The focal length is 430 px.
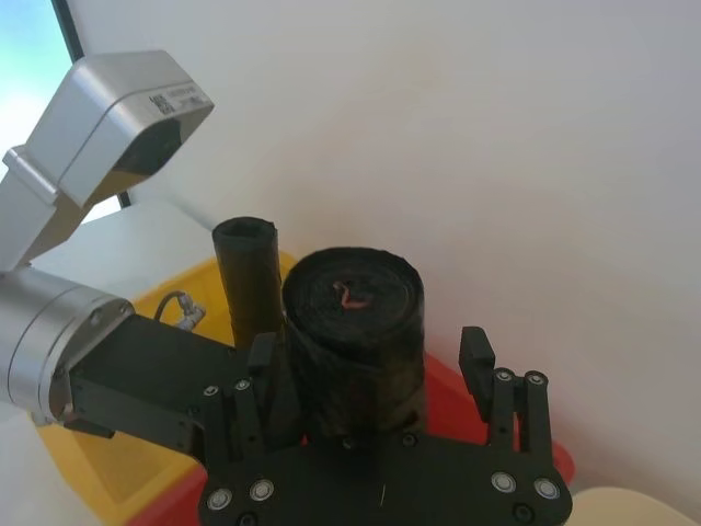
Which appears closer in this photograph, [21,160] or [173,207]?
[21,160]

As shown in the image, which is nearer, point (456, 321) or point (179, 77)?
point (179, 77)

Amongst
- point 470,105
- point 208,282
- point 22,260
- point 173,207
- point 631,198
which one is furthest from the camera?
point 173,207

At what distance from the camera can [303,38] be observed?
34.4 cm

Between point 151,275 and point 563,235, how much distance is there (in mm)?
454

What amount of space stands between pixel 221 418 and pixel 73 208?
0.089 metres

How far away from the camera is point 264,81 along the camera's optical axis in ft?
1.315

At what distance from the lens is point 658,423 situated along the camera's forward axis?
261 mm

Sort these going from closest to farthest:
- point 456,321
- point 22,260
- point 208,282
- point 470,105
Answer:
point 22,260
point 470,105
point 456,321
point 208,282

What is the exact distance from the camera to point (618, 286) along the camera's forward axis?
244 millimetres

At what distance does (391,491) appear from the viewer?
101 mm

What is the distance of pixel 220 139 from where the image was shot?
0.500 meters

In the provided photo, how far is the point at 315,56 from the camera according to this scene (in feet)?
1.124

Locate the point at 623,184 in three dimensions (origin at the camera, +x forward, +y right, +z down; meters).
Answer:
(0.221, 0.140, -0.040)

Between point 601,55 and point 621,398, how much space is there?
0.205 meters

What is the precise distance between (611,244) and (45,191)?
0.262 meters

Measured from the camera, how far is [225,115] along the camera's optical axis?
1.544ft

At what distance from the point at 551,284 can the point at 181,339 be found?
0.222 metres

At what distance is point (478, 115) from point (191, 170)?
0.442m

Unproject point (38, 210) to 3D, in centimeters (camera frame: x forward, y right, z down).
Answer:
(13.9, -10.3, -1.7)

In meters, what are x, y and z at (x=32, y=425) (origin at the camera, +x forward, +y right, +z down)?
(0.359, -0.270, 0.137)

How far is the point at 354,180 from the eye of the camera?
372mm

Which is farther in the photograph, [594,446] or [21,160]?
[594,446]
